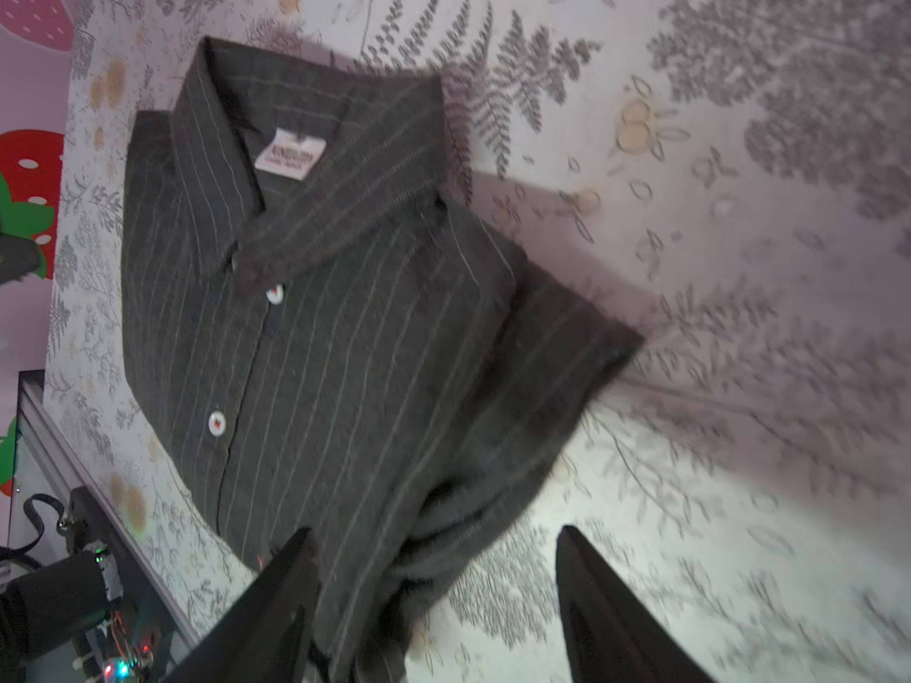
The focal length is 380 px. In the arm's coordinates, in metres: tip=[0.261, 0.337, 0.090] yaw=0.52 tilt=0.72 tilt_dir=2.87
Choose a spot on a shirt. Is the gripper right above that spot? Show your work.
Shirt: pixel (365, 368)
Spot straight below the gripper: (505, 486)
Offset right in the picture: about -0.054 m
Offset up in the picture: about 0.039 m
Picture right, in the arm's axes = (cos(yaw), sin(yaw)) = (cos(0.52), sin(0.52)) = (0.868, 0.497)
Picture up, in the arm's axes = (-sin(yaw), cos(yaw)) = (-0.497, 0.868)
Move = offset right * picture right + offset up * picture up = -0.054 * (0.868, 0.497) + 0.039 * (-0.497, 0.868) = (-0.066, 0.007) m
Goal = tip + move = (0.261, 0.337) + (-0.066, 0.007) = (0.195, 0.344) m
Length of the move = sqrt((-0.066)^2 + 0.007^2) = 0.066 m
Lined up (within 0.02 m)? 0.066 >= 0.02, so no
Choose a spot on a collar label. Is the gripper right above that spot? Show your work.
Collar label: pixel (289, 157)
Spot straight below the gripper: (505, 486)
Offset right in the picture: about -0.105 m
Offset up in the picture: about 0.132 m
Picture right, in the arm's axes = (cos(yaw), sin(yaw)) = (cos(0.52), sin(0.52)) = (0.868, 0.497)
Picture up, in the arm's axes = (-sin(yaw), cos(yaw)) = (-0.497, 0.868)
Move = offset right * picture right + offset up * picture up = -0.105 * (0.868, 0.497) + 0.132 * (-0.497, 0.868) = (-0.157, 0.062) m
Goal = tip + move = (0.261, 0.337) + (-0.157, 0.062) = (0.104, 0.399) m
Length of the move = sqrt((-0.157)^2 + 0.062^2) = 0.169 m
Lined up (within 0.02 m)? 0.169 >= 0.02, so no
